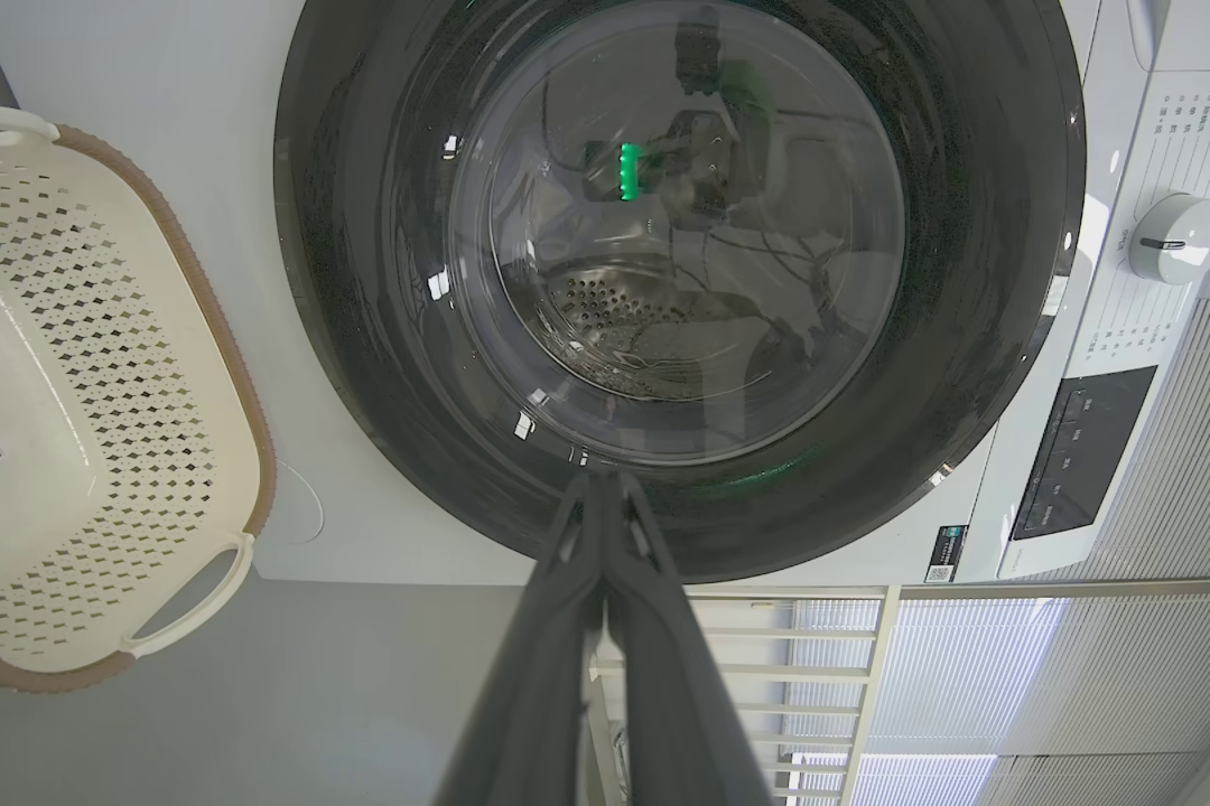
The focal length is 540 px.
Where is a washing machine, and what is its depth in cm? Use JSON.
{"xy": [771, 253], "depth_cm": 35.3}
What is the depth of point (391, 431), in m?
0.373
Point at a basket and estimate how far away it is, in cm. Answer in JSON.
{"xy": [89, 468], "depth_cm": 39.5}
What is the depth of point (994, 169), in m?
0.269
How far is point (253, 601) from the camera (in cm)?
54.4
